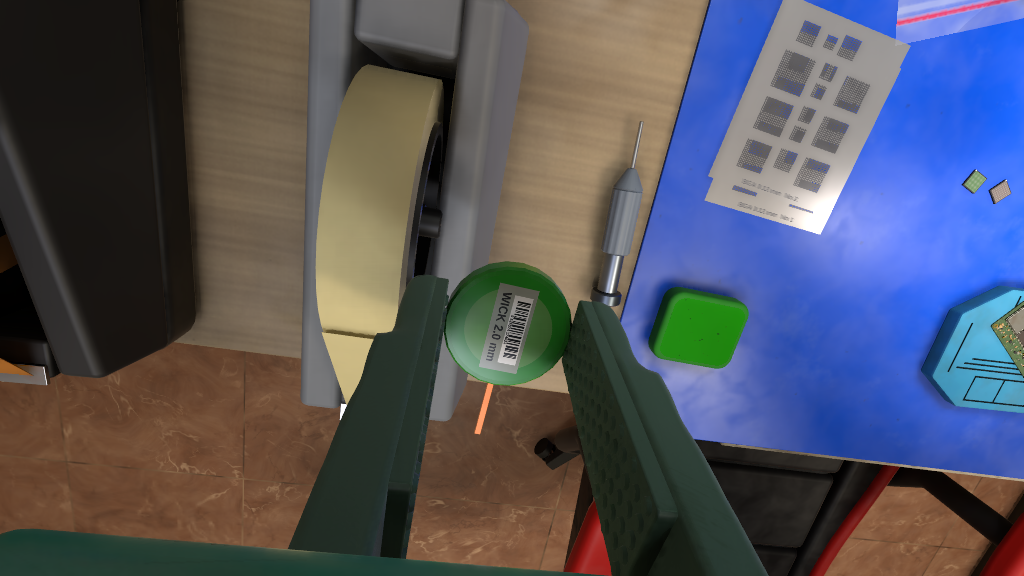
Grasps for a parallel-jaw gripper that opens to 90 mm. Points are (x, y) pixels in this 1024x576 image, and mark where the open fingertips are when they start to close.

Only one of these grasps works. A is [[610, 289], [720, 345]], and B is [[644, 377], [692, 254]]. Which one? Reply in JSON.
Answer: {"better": "B", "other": "finger_hits_object"}

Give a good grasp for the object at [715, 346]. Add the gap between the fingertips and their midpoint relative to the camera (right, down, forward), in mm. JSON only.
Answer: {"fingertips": [[638, 313], [745, 334]], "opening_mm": 76, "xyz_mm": [120, 24, 305]}

